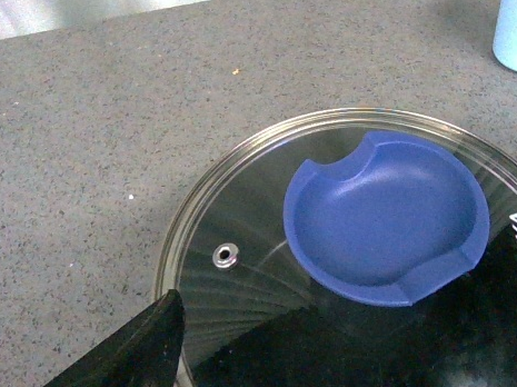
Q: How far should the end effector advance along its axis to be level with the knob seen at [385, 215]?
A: about 4.1 centimeters
